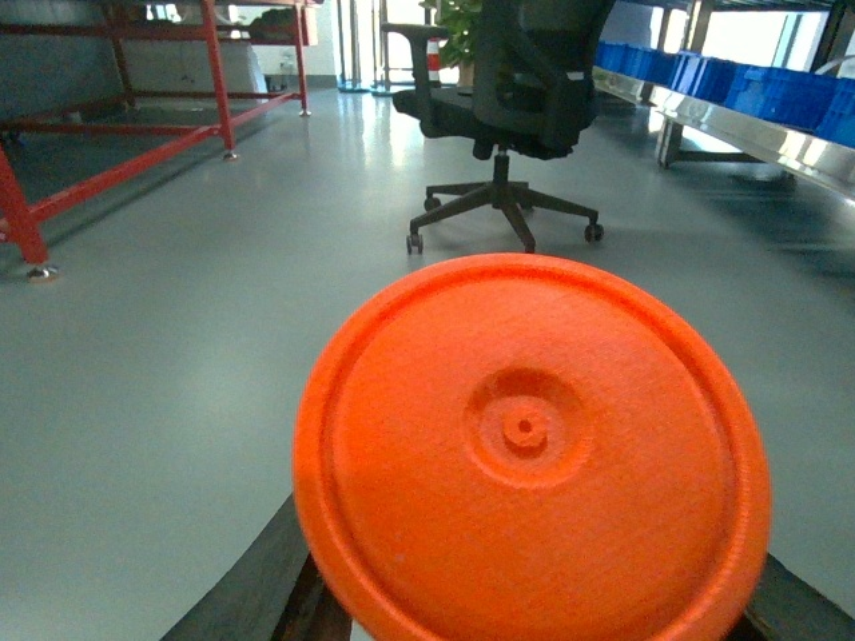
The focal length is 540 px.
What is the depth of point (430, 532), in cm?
6.2
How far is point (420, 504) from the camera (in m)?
0.063
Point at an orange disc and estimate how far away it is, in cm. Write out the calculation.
Position in the image: (529, 461)
Endpoints: (294, 448), (762, 448)
Apparent size = 762 − 294 = 468 px
True size ≈ 5.5 cm
Distance = focal length × true size / apparent size = 540 × 5.5 / 468 = 6.3 cm
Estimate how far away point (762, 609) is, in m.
0.063
